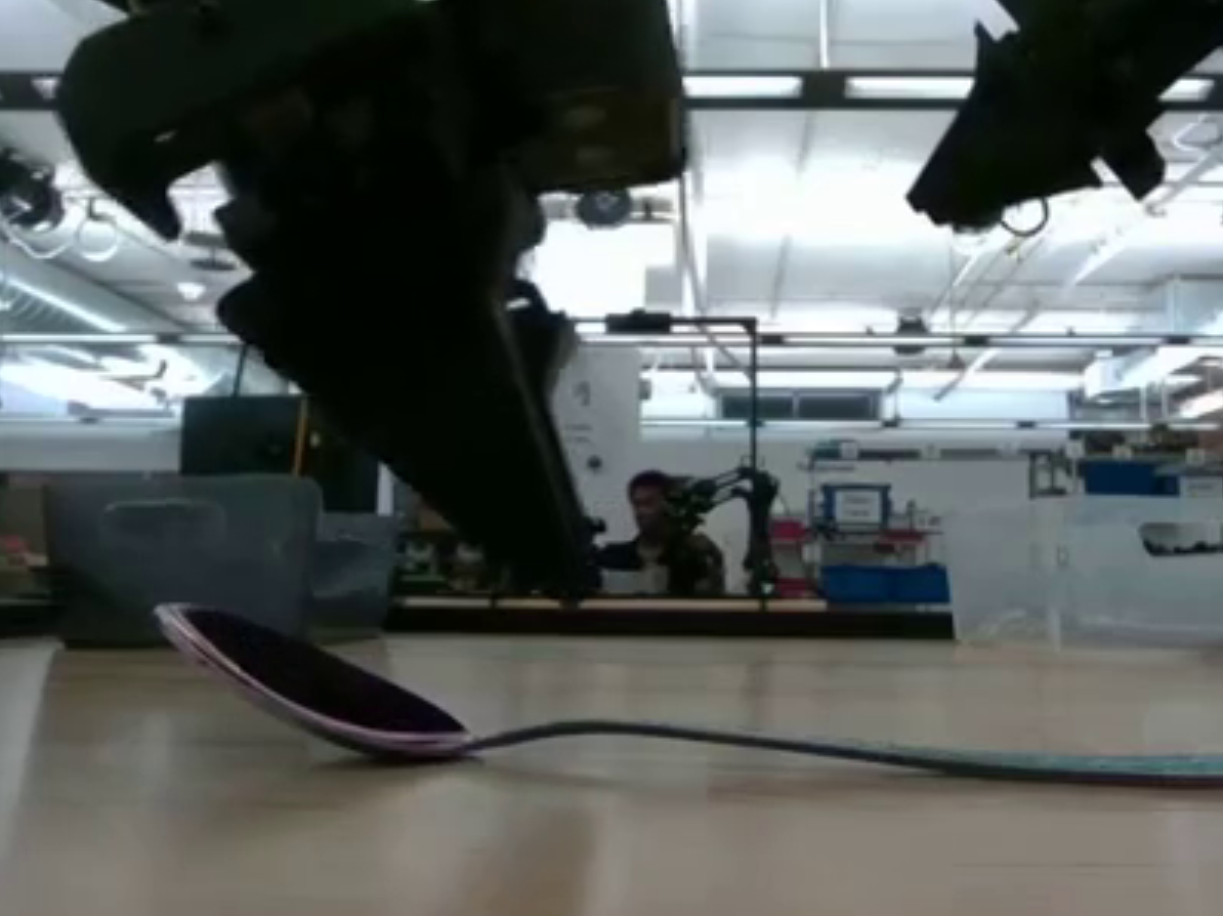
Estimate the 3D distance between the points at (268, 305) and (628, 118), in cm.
9.9
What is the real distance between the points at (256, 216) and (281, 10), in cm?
7.7
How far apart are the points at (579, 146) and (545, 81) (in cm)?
2.8
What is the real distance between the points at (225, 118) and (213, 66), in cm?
0.8
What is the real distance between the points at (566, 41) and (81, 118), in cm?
10.9
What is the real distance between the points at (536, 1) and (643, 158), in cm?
4.7
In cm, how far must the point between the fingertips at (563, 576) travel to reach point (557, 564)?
2.5
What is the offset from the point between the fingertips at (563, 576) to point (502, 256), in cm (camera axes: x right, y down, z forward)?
-0.9, -6.6, -2.4
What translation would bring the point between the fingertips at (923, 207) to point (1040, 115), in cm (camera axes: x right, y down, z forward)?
3.4, -2.1, -6.3
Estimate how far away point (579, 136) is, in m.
0.243
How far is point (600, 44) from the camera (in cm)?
22.1
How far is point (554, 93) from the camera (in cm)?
22.4
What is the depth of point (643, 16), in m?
0.224
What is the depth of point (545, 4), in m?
0.223
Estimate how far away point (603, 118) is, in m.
0.236
